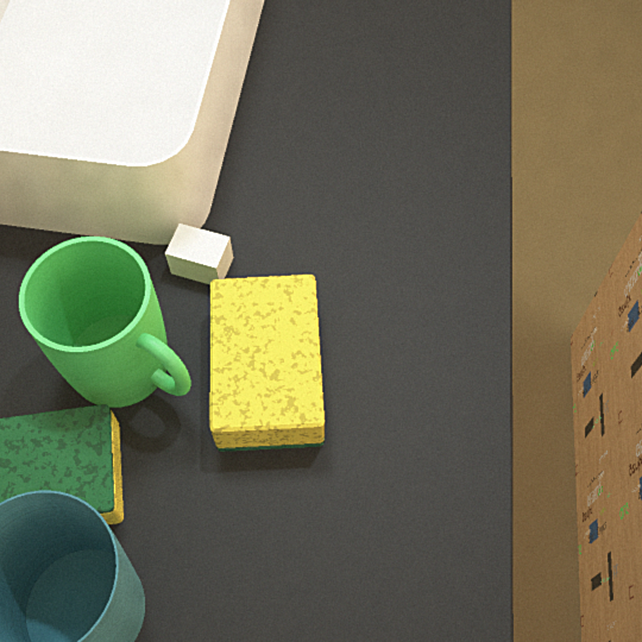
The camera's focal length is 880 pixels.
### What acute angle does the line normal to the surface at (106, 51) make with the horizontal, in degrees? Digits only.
90

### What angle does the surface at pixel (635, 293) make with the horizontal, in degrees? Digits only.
90

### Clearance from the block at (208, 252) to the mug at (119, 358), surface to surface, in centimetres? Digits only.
3.9

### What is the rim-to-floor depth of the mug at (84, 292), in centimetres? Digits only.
9.0

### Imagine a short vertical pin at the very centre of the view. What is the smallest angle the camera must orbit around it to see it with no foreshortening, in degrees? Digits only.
63

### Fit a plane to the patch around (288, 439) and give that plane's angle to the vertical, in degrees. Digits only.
0

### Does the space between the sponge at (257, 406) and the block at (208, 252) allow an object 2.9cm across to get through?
No

